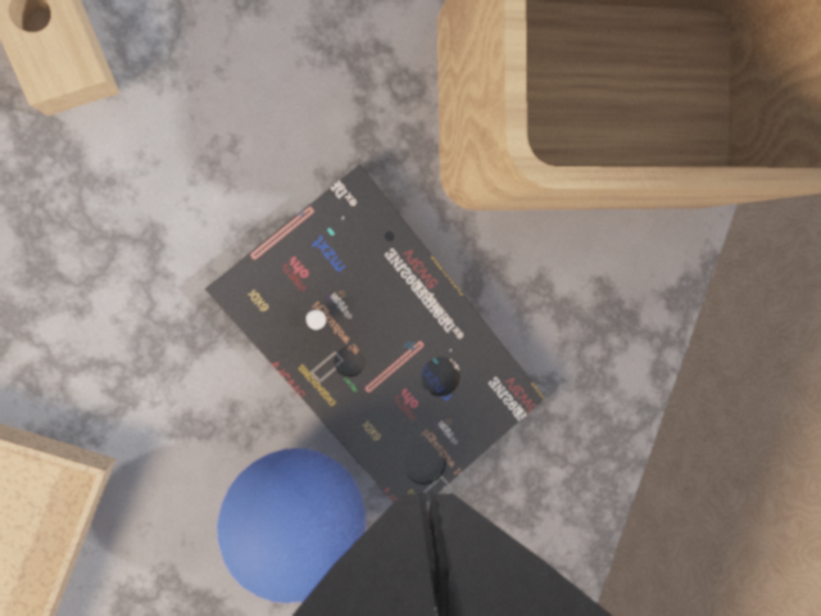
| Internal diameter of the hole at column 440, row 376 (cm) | 2.3 |
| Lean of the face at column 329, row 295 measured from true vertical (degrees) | 90 |
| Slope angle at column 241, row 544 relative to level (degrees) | 39 |
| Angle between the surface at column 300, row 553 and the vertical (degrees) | 82 |
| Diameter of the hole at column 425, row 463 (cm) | 2.5 |
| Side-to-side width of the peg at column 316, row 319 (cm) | 0.9 |
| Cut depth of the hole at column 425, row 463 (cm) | 0.4 |
